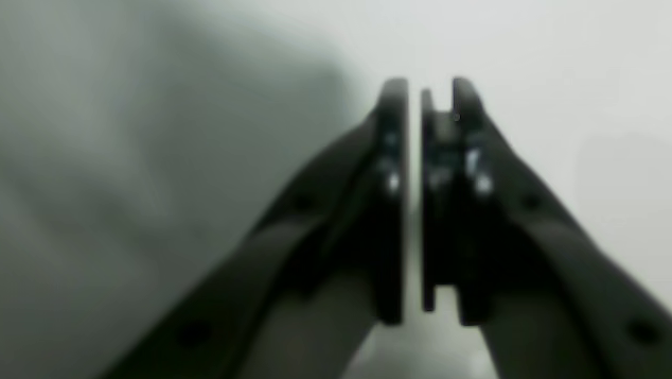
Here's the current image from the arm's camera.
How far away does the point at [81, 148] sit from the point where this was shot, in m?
Around 0.278 m.

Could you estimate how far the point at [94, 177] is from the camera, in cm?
Around 27.7 cm.

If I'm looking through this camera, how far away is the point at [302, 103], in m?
Around 0.202 m.

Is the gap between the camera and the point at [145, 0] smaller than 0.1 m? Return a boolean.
False

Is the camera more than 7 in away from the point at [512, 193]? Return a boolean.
False

